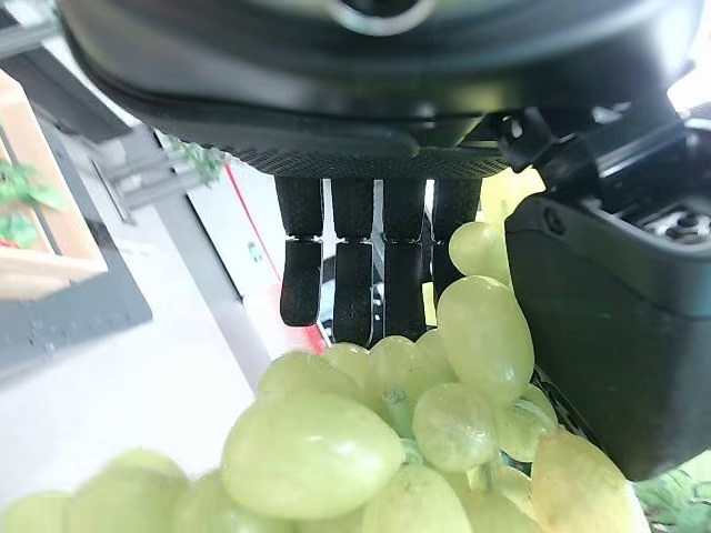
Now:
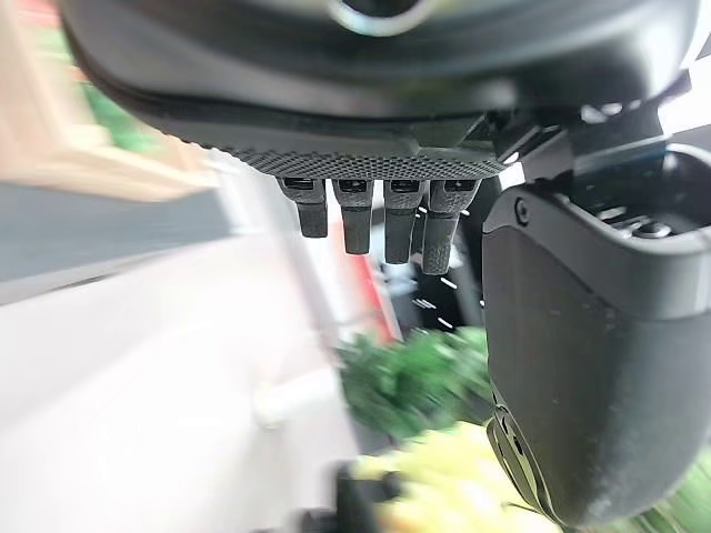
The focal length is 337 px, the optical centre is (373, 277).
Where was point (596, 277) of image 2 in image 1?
on the gripper
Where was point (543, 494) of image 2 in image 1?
on the gripper
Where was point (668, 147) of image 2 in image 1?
on the gripper
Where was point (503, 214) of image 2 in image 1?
on the gripper
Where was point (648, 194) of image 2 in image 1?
on the gripper
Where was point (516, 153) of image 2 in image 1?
on the gripper
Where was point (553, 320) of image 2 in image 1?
on the gripper
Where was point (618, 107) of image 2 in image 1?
on the gripper
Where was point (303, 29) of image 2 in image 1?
on the gripper
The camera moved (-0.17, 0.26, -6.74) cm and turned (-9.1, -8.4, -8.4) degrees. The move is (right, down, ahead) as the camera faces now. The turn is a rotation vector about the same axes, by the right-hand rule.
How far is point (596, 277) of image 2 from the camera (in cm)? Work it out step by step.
Same point in image 1: it moves with the camera, so can't triangulate
Depth ≈ 5.4 cm
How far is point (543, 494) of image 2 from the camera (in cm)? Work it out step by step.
Same point in image 1: it moves with the camera, so can't triangulate
Depth ≈ 8.8 cm
